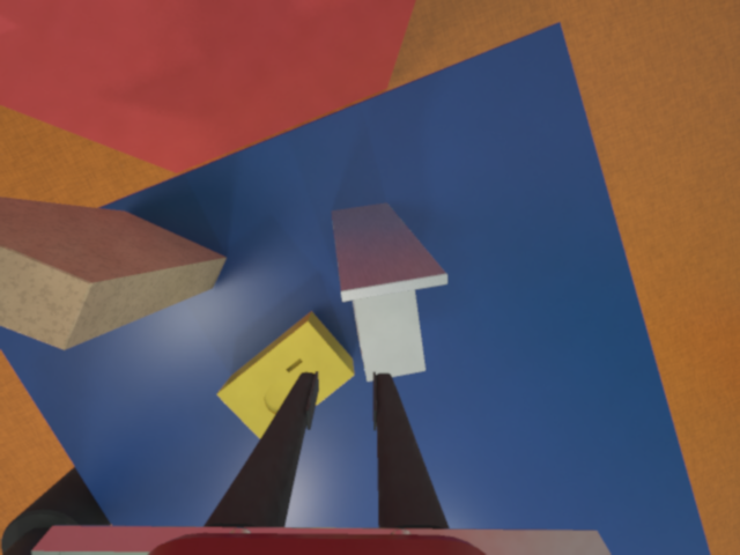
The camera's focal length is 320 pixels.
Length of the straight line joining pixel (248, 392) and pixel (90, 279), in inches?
8.3
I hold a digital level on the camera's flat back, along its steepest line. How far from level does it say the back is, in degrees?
9
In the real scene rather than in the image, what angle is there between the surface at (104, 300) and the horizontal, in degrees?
90
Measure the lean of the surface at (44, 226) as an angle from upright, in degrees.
0
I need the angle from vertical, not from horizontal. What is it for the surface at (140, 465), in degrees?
90
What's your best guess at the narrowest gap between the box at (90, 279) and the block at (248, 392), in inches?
3.6
